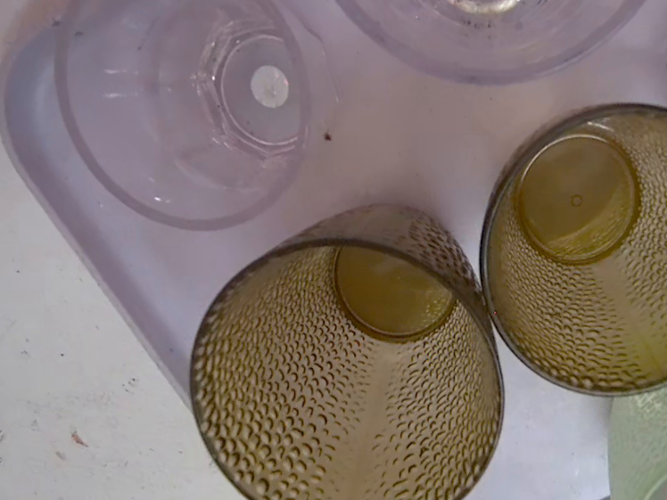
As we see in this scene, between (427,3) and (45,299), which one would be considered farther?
(45,299)

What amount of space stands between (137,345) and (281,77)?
0.404 ft

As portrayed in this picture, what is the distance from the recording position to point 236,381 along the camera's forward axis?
164 millimetres

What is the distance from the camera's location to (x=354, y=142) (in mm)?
230

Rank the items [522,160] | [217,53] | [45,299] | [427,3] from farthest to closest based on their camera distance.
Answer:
[45,299] > [217,53] > [427,3] > [522,160]

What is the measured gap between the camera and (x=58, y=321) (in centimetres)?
28.1

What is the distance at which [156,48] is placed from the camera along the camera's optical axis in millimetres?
238

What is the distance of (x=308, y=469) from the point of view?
0.17m

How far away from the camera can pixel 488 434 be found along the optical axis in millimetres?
145

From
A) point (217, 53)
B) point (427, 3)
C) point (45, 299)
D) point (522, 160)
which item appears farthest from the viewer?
point (45, 299)

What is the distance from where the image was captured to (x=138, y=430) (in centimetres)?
28.7

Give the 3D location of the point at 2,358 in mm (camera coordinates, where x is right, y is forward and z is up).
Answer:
(-135, 291, -45)

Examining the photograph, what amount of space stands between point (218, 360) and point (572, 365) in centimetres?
9.3

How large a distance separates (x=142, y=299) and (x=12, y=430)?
0.09 metres

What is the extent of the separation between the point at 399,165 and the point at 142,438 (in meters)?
0.16

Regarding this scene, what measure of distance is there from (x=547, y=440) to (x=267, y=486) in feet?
0.45

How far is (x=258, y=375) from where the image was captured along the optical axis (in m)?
0.17

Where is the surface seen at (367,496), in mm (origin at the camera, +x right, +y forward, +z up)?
(10, 164, -64)

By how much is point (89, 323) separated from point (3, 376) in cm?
4.8

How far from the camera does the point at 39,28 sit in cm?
24.6

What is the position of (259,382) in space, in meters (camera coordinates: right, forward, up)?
(-0.018, 0.172, -0.035)

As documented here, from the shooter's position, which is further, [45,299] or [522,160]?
[45,299]

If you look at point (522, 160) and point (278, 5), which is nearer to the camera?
point (522, 160)
